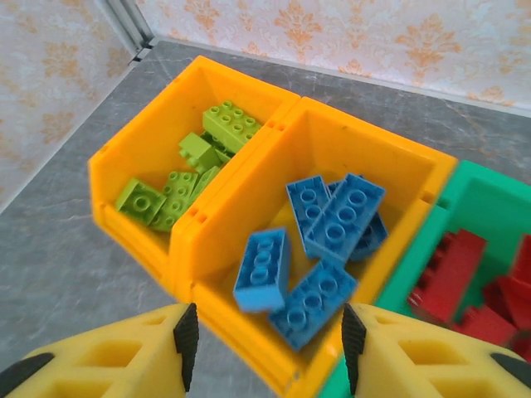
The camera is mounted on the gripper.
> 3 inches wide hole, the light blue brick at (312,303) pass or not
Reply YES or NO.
YES
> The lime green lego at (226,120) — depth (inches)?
Maybe 11.9 inches.
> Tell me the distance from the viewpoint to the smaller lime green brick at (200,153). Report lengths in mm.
The smaller lime green brick at (200,153) sits about 307 millimetres away.
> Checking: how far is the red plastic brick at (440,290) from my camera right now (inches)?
It's 8.2 inches away.
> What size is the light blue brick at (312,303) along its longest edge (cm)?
Around 6.1 centimetres long.
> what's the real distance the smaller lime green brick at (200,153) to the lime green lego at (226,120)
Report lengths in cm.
roughly 4.0 centimetres
